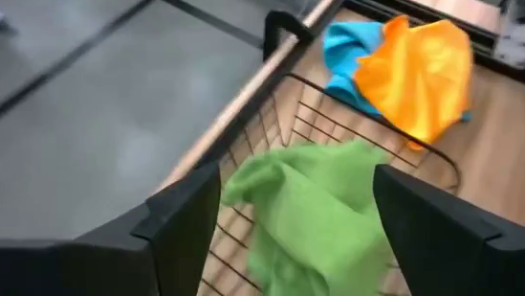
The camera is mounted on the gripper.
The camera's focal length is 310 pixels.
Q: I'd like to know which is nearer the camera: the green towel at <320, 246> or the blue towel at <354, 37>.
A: When the green towel at <320, 246> and the blue towel at <354, 37> are compared by distance to the camera, the closer is the green towel.
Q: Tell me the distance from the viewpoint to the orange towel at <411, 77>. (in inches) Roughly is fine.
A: Measured from the camera, the orange towel at <411, 77> is 18in away.
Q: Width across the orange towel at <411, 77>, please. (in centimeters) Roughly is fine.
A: Edge to edge, the orange towel at <411, 77> spans 16cm.
